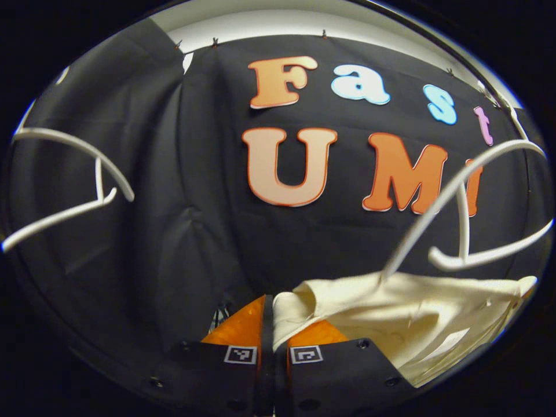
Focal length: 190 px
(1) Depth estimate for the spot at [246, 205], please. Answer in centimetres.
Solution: 70.3
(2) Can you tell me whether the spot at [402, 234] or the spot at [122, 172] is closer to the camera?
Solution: spot at [122, 172]
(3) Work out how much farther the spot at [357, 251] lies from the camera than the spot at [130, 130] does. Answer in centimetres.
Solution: 31.2
